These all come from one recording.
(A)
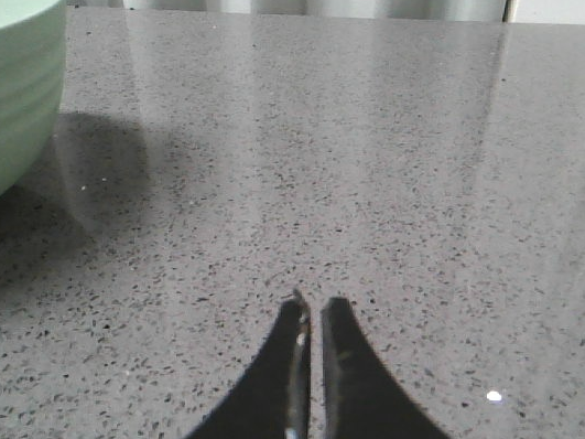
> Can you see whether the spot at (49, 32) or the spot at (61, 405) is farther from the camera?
the spot at (49, 32)
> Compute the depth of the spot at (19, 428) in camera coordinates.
0.167m
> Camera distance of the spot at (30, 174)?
0.294m
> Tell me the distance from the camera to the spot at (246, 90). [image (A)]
0.401m
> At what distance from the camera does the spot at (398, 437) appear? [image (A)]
0.069m
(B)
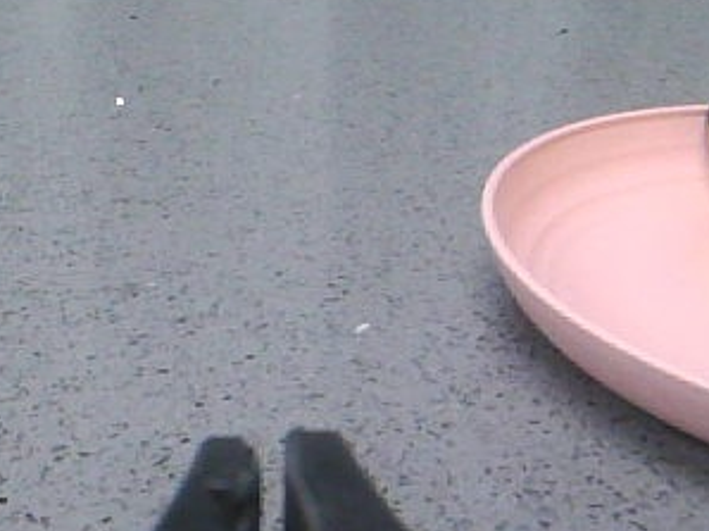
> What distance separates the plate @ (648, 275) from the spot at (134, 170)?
0.180m
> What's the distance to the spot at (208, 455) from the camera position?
0.107m
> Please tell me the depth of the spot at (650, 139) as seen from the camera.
0.400m
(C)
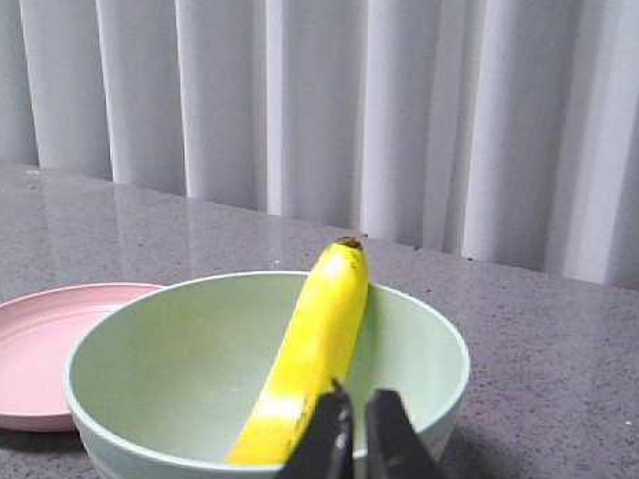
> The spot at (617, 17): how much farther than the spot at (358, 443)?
0.501m
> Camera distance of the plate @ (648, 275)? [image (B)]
0.351m
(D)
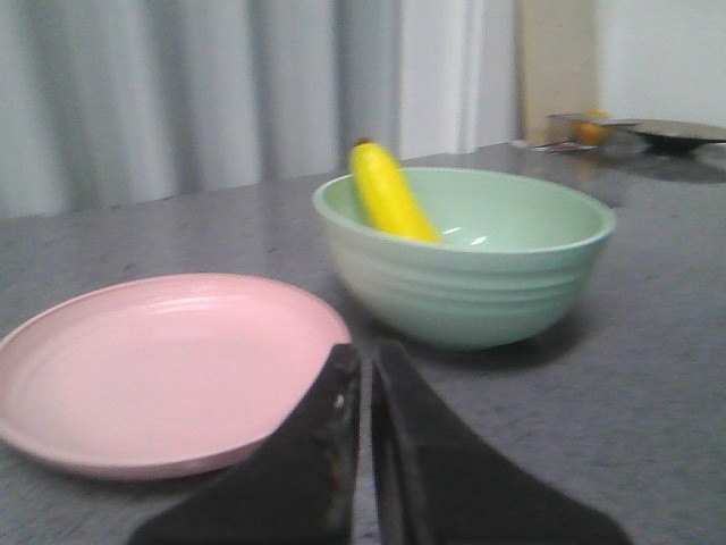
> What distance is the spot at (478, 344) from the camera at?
0.346m
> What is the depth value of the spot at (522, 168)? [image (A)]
0.303m
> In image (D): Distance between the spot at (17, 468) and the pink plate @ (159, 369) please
0.088m
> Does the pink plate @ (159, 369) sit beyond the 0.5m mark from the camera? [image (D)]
no
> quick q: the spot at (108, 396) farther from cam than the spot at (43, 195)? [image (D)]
no
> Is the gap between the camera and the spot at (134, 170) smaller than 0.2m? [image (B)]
no
